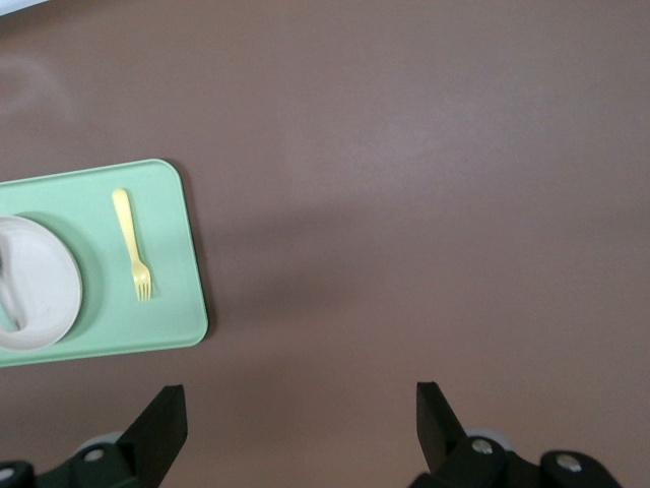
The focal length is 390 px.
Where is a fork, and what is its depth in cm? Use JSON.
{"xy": [132, 244], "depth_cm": 55.0}
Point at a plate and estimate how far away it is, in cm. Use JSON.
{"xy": [41, 289], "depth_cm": 56.9}
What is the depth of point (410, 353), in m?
0.56
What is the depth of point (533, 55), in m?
0.48
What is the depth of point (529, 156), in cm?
49.9
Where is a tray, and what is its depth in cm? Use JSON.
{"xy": [179, 304], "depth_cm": 56.3}
